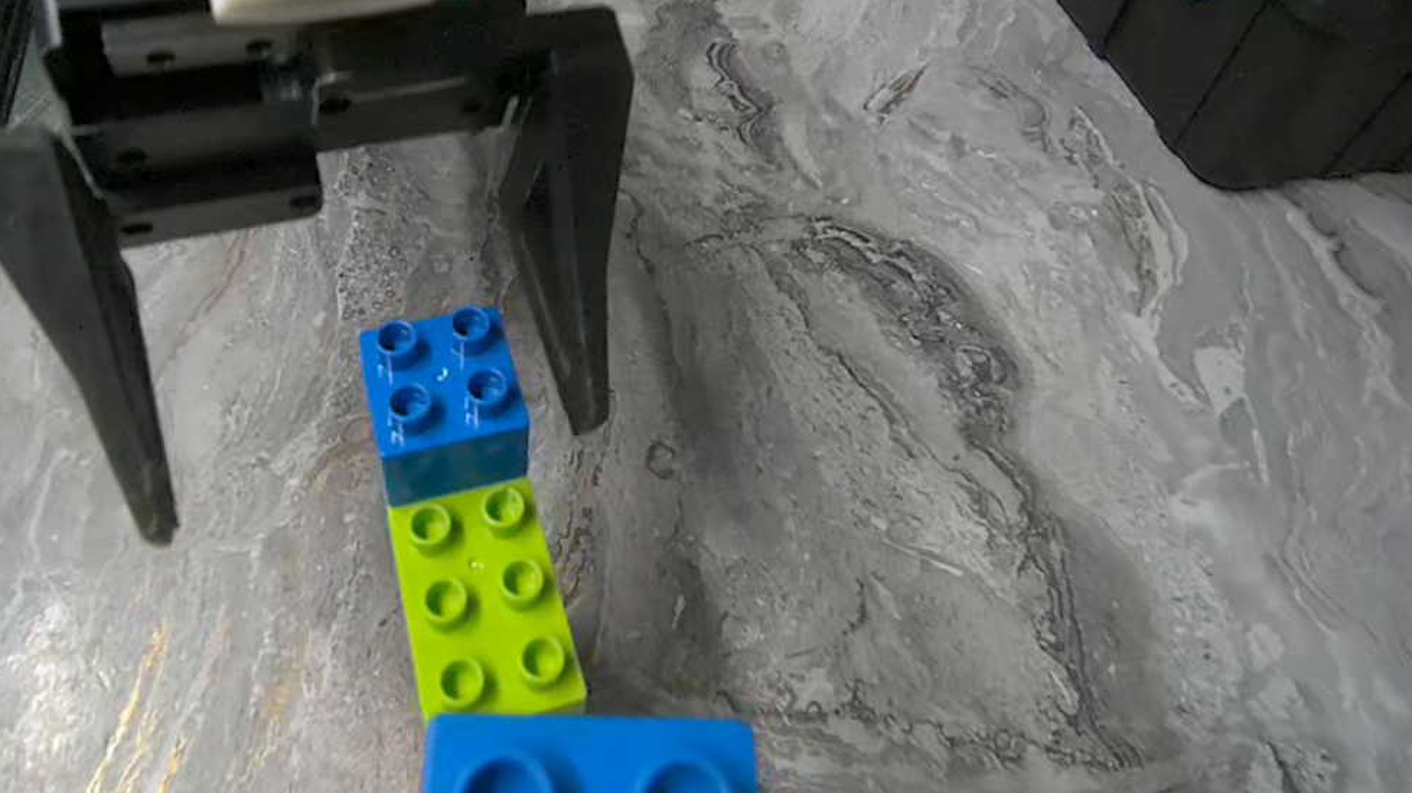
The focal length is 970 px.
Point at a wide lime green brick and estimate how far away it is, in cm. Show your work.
Location: (488, 627)
Endpoints: (408, 620), (560, 593)
Size in pixels = √((560 - 408)² + (620 - 593)²) = 154 px
True size ≈ 3.1 cm
Depth = focal length × true size / size in pixels = 970 × 3.1 / 154 = 19.5 cm
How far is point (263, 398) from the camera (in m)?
0.349
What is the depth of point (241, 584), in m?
0.308
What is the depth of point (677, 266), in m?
0.404
